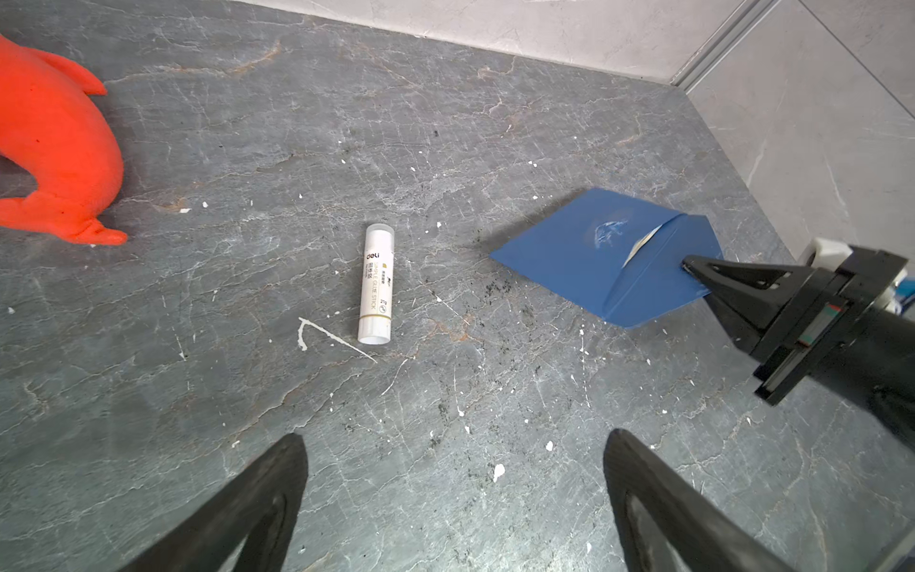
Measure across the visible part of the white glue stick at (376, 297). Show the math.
True span ≈ 9.9 cm
Opposite edges: (373, 344), (382, 224)
Span in the image = √((382 − 373)² + (344 − 224)²) = 120 px
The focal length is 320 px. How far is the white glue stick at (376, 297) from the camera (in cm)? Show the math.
Distance from the camera = focal length × true span / span in the image = 320 × 9.9 / 120 = 26.4 cm
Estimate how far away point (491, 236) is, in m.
0.351
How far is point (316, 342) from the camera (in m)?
0.252
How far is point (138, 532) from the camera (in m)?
0.182
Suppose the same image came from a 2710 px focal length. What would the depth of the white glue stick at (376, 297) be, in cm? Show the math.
Distance from the camera = focal length × true span / span in the image = 2710 × 9.9 / 120 = 223.6 cm
